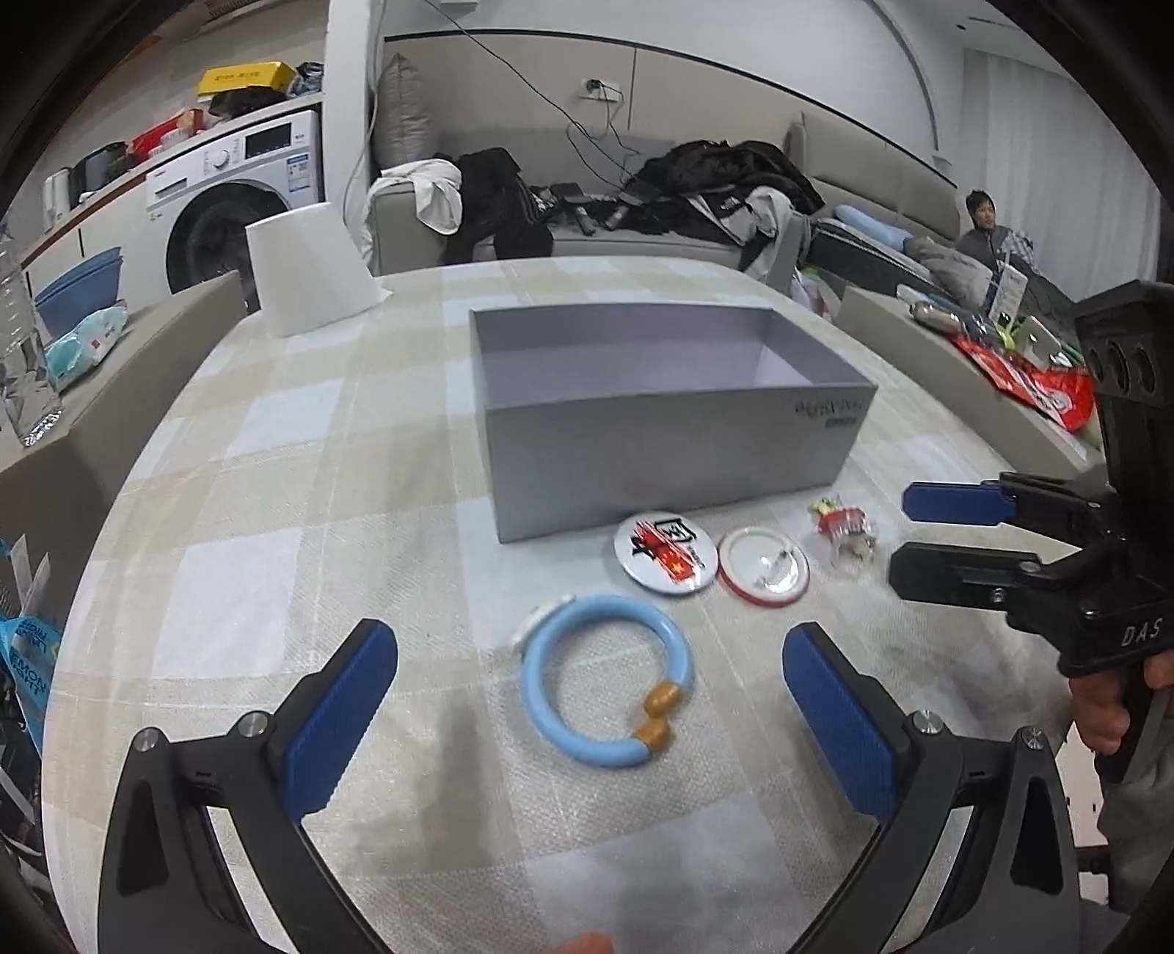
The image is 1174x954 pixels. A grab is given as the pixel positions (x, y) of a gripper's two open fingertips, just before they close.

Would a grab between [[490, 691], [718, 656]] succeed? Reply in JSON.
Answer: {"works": true}

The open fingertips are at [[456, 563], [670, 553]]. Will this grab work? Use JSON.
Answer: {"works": false, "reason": "misses"}

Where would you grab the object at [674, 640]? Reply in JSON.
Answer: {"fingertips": [[575, 784], [613, 588]]}

